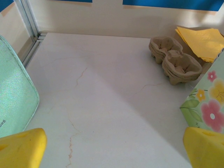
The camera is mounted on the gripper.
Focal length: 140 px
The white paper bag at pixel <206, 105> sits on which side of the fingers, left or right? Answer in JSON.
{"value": "right"}
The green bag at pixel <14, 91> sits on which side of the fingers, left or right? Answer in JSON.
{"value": "left"}
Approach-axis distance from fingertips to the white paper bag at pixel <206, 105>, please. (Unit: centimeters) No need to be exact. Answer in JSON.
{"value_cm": 18}
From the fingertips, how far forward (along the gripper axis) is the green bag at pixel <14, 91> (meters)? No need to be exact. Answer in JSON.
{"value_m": 0.16}
